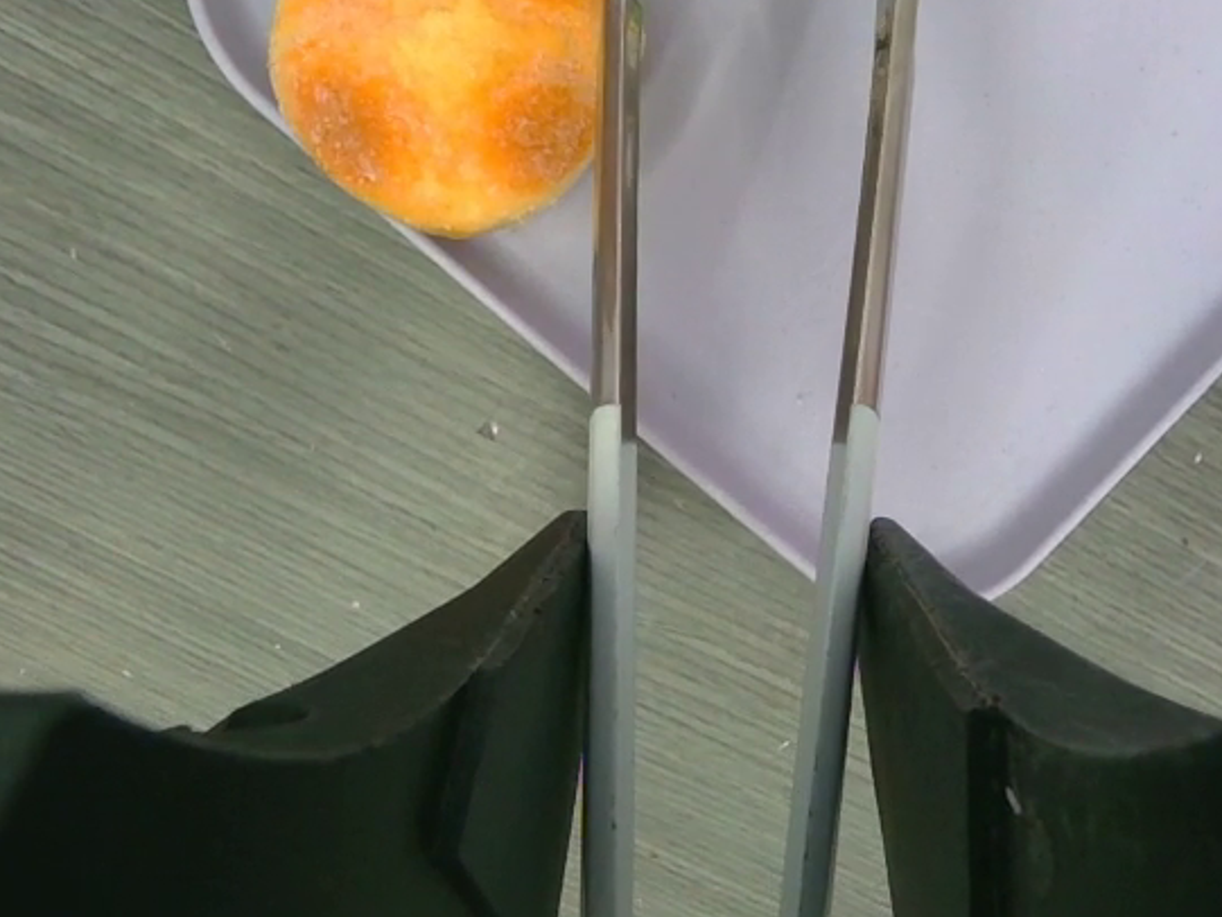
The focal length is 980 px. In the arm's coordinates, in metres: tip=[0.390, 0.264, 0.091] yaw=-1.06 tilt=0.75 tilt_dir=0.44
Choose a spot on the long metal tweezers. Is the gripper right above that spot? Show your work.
Long metal tweezers: at (611, 744)
Where the gripper would land: (710, 461)
Error right in the image ~ -0.015 m
Error up in the image ~ -0.023 m
Image right, in the arm's axes = (cos(yaw), sin(yaw)) = (cos(-1.06), sin(-1.06)) = (0.489, -0.872)
Image up, in the arm's axes = (-sin(yaw), cos(yaw)) = (0.872, 0.489)
Move = error right * image right + error up * image up = -0.015 * (0.489, -0.872) + (-0.023) * (0.872, 0.489) = (-0.027, 0.002) m
Goal = tip + move = (0.390, 0.264) + (-0.027, 0.002) = (0.363, 0.266) m
Distance to move = sqrt((-0.027)**2 + 0.002**2) = 0.027 m
Lined up (within 0.02 m)? 0.027 >= 0.02, so no
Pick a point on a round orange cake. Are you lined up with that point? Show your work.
Round orange cake: at (439, 3)
Where the gripper would land: (710, 461)
Error right in the image ~ -0.046 m
Error up in the image ~ 0.085 m
Image right, in the arm's axes = (cos(yaw), sin(yaw)) = (cos(-1.06), sin(-1.06)) = (0.489, -0.872)
Image up, in the arm's axes = (-sin(yaw), cos(yaw)) = (0.872, 0.489)
Move = error right * image right + error up * image up = -0.046 * (0.489, -0.872) + 0.085 * (0.872, 0.489) = (0.052, 0.082) m
Goal = tip + move = (0.390, 0.264) + (0.052, 0.082) = (0.442, 0.346) m
Distance to move = sqrt(0.052**2 + 0.082**2) = 0.097 m
Lined up (within 0.02 m)? 0.097 >= 0.02, so no
